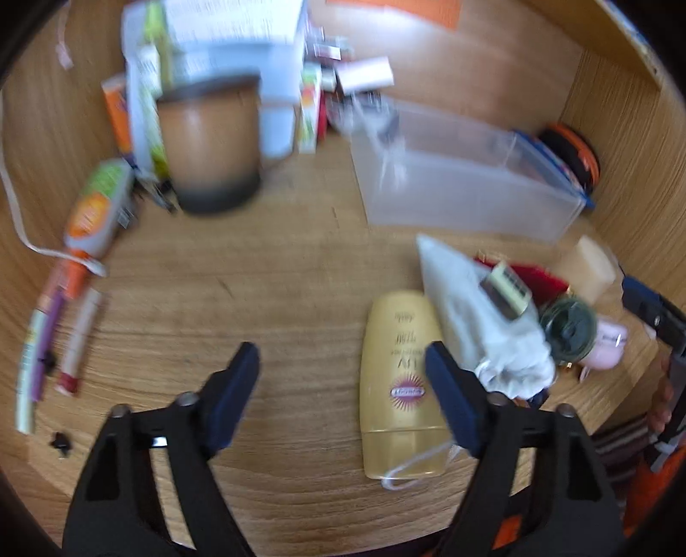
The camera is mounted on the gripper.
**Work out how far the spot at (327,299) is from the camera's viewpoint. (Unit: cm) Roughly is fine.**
Looks like 17cm.

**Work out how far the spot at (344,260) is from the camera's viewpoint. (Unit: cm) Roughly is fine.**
Looks like 19cm.

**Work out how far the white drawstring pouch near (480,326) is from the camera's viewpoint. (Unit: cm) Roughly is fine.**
Looks like 12cm.

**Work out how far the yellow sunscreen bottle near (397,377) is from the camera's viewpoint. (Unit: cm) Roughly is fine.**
Looks like 12cm.

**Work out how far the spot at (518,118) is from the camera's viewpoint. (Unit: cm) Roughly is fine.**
Looks like 38cm.

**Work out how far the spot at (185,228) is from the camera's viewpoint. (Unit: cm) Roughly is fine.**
Looks like 19cm.

